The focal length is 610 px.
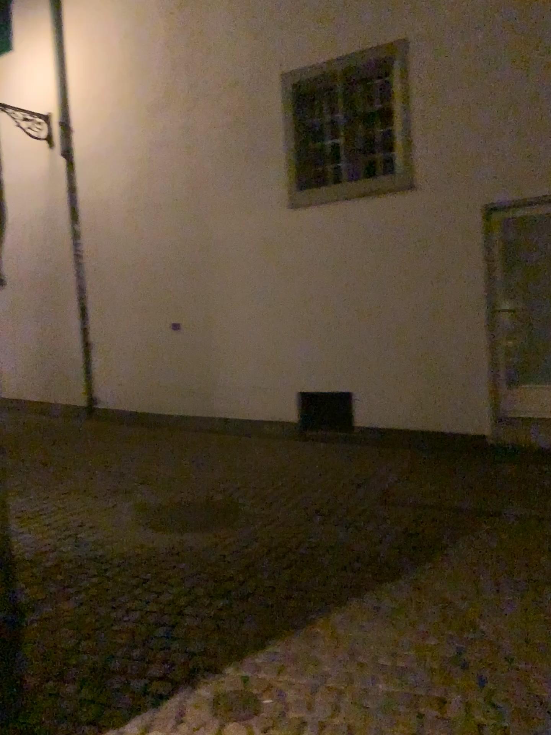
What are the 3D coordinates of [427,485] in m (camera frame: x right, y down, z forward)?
(1.18, 0.97, 4.70)

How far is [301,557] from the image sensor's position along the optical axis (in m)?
3.61

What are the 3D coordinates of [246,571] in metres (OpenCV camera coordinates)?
(-0.15, 1.19, 3.43)

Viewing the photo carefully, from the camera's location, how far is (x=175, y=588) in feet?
10.6

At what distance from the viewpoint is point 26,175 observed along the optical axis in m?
2.71

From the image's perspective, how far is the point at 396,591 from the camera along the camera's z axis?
124 inches

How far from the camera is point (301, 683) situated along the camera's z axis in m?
2.39

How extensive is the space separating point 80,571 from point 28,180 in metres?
2.11

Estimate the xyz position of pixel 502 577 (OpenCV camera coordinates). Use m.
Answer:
(1.22, 1.16, 3.26)

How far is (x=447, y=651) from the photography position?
2.59 m

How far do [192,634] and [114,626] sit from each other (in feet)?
1.25

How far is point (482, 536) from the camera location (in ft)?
12.3

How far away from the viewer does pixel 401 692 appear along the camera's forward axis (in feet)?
7.64

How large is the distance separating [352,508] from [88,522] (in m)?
1.85

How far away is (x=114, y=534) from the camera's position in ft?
13.1

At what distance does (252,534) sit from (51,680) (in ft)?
5.72
